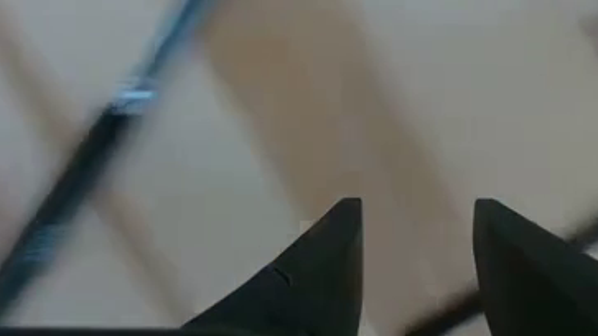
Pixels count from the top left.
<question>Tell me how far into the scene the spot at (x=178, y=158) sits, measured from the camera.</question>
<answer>14.0 cm.</answer>
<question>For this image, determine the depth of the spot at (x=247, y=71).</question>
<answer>13.6 cm.</answer>
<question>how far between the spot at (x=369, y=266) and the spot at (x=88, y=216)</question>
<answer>7.3 cm.</answer>
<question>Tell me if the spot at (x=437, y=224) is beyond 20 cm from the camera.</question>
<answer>No.</answer>
